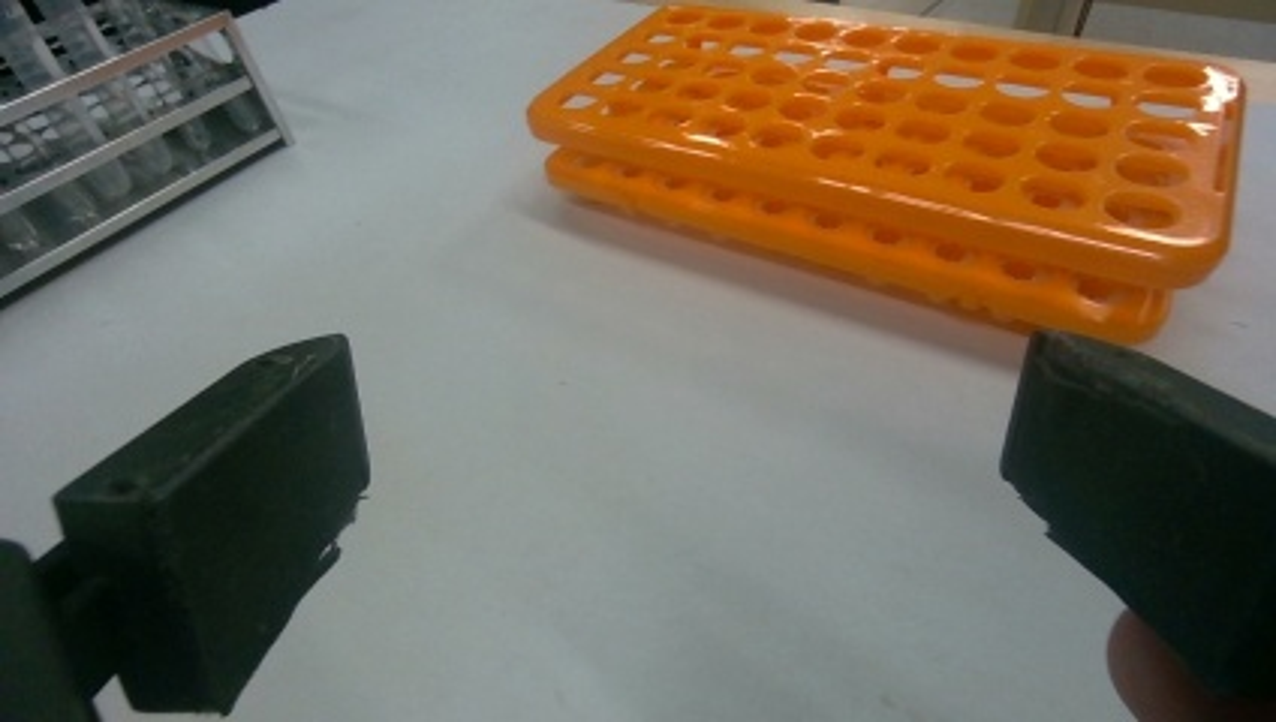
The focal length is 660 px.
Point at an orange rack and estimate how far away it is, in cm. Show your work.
Location: (997, 172)
Endpoints: (532, 120), (1227, 209)
Apparent size = sqrt((1227 - 532)^2 + (209 - 120)^2) = 701 px
Actual size: about 23.4 cm
Depth = focal length * actual size / apparent size = 660 * 23.4 / 701 = 22.0 cm
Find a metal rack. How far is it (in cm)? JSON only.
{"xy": [206, 46], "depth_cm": 34.1}
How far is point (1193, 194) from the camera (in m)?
0.19
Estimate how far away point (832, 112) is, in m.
0.24
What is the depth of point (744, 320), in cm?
24.1
